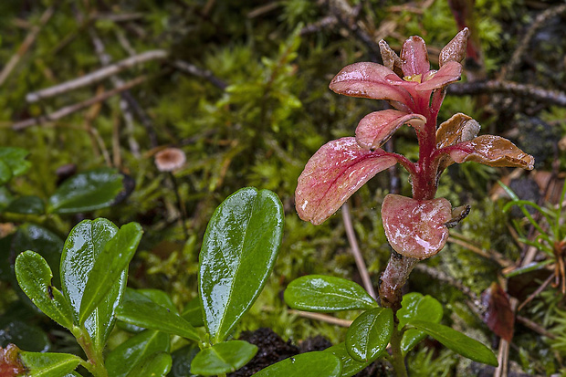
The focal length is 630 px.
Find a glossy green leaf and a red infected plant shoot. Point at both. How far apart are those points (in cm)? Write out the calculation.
Glossy green leaf: at (238, 256), depth ≈ 9.9 cm
Red infected plant shoot: at (434, 154), depth ≈ 9.6 cm
Difference across the image ≈ 3.4 cm
Depth difference = 9.9 - 9.6 = 0.3 cm
Distance = √(difference across the image² + depth difference²) = √(3.4² + 0.3²) = 3.4 cm
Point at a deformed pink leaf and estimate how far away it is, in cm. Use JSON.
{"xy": [336, 177], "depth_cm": 9.5}
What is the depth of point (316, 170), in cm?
9.6
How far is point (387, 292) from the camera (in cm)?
10.0
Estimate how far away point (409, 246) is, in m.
0.09
